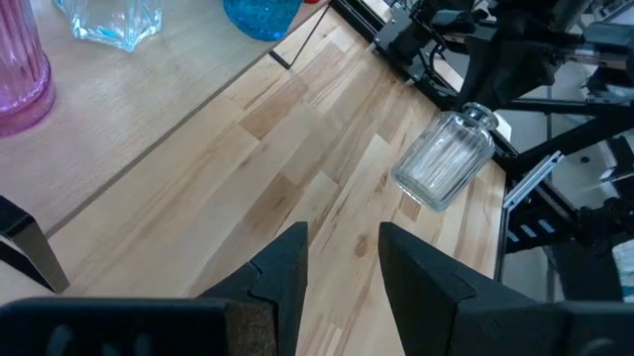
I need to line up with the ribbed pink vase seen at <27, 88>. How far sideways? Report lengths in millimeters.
159 mm to the left.
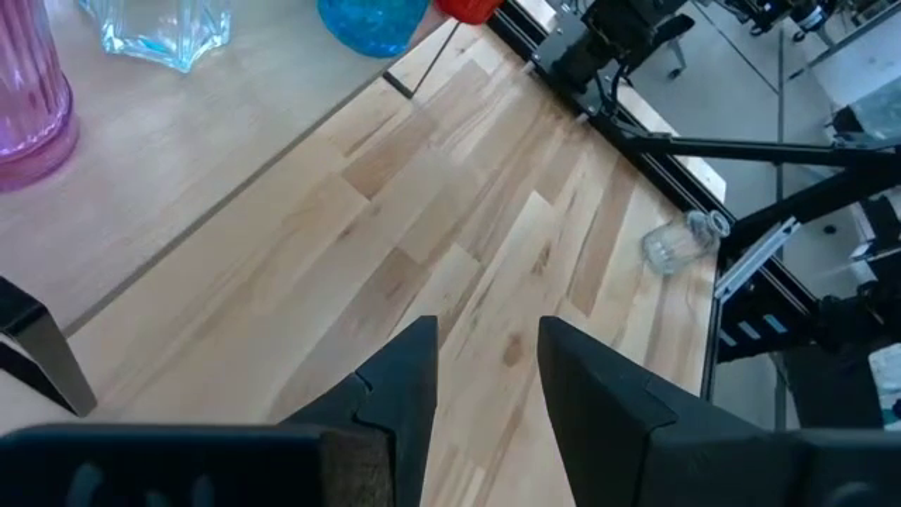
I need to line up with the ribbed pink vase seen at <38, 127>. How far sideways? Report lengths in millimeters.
160 mm to the left.
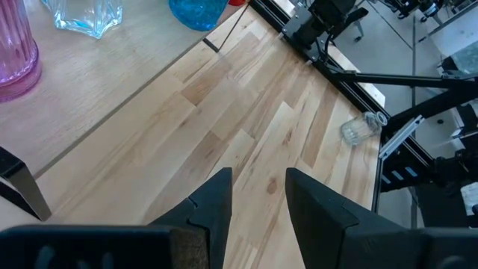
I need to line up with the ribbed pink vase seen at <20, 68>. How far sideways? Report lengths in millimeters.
160 mm to the left.
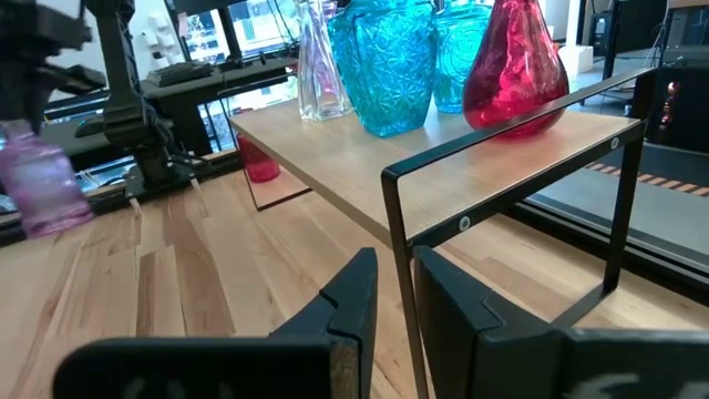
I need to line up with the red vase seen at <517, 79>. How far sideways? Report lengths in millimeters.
88 mm to the right.
